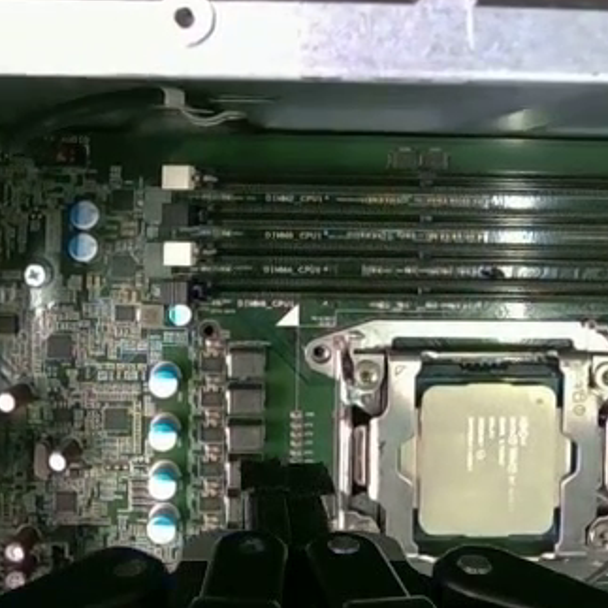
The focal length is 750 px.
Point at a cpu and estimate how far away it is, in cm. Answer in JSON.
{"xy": [486, 456], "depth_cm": 20.8}
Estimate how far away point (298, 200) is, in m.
0.213
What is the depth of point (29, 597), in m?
0.096
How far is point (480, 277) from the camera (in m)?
0.214
